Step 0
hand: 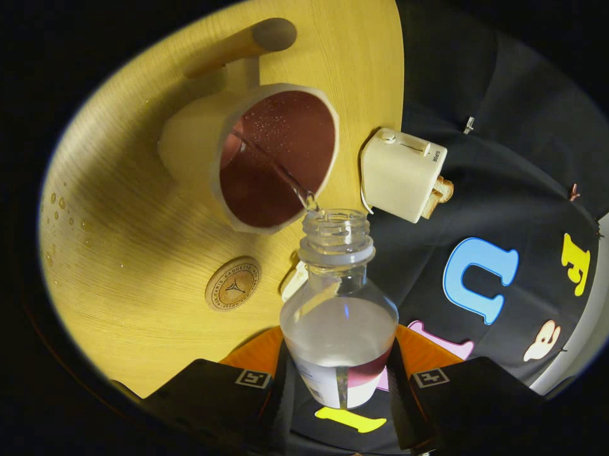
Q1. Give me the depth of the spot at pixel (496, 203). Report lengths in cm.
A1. 55 centimetres

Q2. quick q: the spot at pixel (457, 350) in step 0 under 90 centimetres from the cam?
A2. Yes

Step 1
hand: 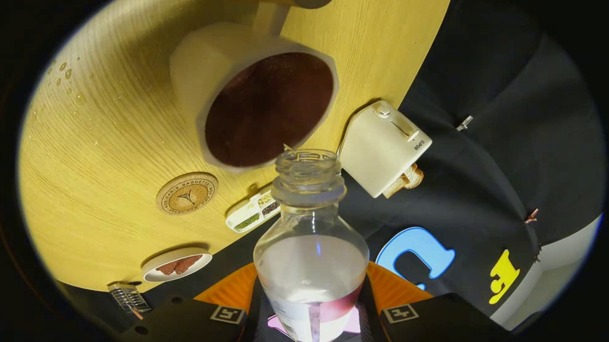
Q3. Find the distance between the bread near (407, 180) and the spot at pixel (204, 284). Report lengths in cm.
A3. 76 centimetres

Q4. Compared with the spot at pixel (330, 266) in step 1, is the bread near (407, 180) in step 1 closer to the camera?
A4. No

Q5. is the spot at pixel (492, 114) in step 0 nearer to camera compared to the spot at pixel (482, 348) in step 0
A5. No

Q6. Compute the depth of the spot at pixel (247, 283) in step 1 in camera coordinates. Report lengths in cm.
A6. 10 centimetres

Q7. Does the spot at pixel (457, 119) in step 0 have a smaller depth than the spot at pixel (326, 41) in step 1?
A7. No

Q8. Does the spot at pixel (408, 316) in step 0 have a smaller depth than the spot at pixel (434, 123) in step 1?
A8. Yes

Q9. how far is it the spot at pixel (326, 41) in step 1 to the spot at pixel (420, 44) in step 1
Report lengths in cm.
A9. 32 centimetres

